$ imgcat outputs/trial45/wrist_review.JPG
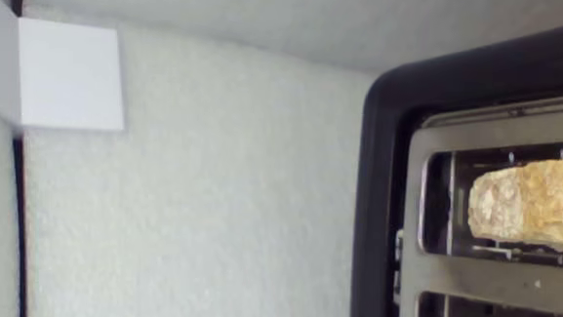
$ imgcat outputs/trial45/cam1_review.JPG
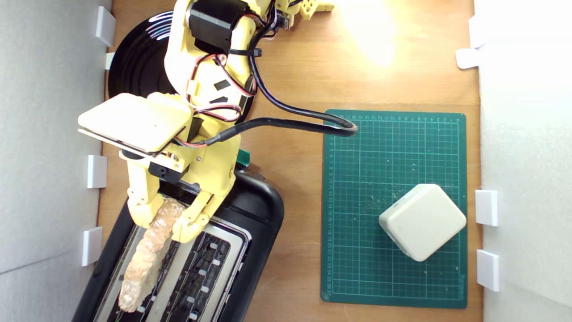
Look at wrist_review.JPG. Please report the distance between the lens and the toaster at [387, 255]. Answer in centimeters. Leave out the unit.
42
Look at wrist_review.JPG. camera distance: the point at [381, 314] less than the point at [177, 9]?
Yes.
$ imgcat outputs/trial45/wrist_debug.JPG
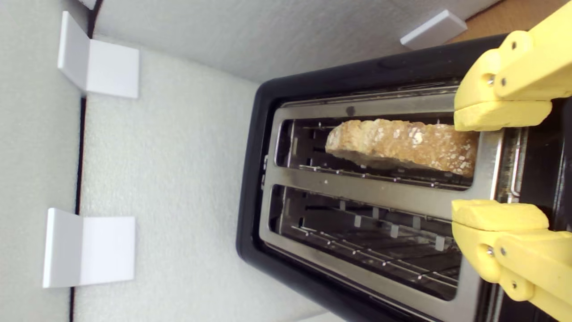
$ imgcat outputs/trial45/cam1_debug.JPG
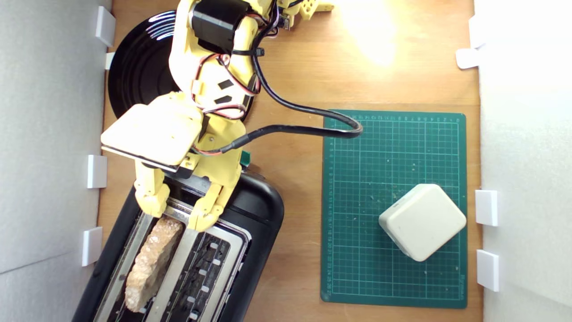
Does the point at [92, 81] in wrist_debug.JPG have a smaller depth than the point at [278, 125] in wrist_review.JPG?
Yes.
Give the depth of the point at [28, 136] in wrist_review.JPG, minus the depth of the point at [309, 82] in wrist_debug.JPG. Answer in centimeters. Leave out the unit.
13
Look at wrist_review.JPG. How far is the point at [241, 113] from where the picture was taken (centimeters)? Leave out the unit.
53
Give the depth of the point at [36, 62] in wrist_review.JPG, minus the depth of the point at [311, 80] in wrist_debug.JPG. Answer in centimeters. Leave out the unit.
14
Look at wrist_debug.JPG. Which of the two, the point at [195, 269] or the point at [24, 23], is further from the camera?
point at [195, 269]
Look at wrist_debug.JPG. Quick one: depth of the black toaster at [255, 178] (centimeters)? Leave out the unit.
41
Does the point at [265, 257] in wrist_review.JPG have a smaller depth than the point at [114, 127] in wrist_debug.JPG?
No.
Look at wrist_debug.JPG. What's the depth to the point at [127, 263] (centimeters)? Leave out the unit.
40
